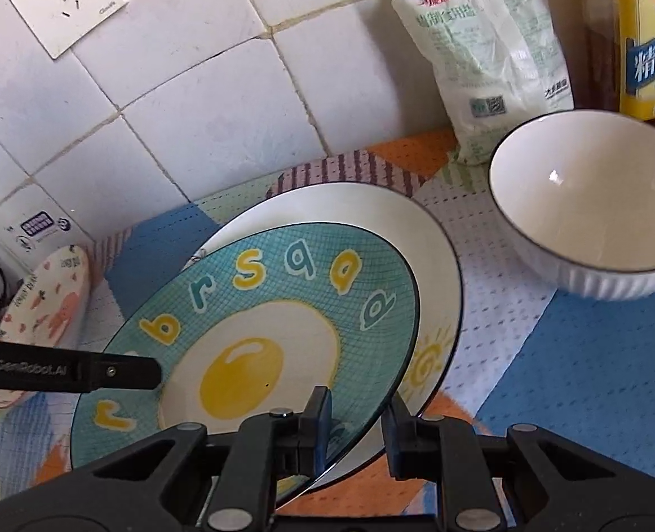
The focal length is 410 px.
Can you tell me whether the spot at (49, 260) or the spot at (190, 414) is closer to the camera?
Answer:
The spot at (190, 414).
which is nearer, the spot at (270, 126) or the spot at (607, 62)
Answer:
The spot at (607, 62).
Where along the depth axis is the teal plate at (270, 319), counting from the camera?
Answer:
21.0 centimeters.
